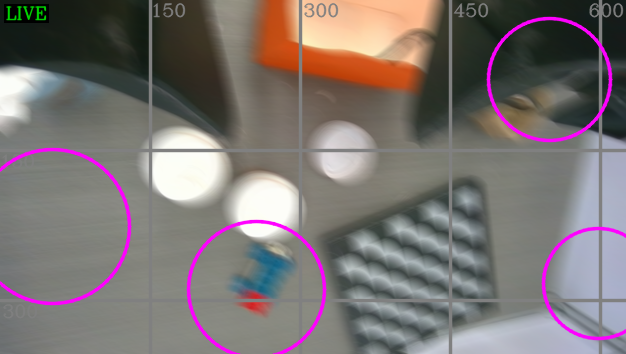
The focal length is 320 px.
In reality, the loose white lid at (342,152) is 95 mm wide.
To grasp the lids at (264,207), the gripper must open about 88 mm.
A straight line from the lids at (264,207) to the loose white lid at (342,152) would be 173 mm long.
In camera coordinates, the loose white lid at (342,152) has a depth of 519 mm.
